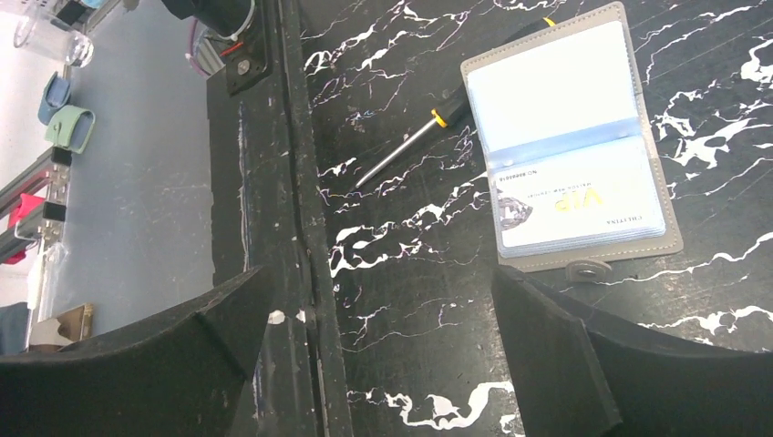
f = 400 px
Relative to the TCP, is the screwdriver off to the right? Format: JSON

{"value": true}

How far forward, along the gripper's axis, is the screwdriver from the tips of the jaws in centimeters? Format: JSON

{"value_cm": 17.5}

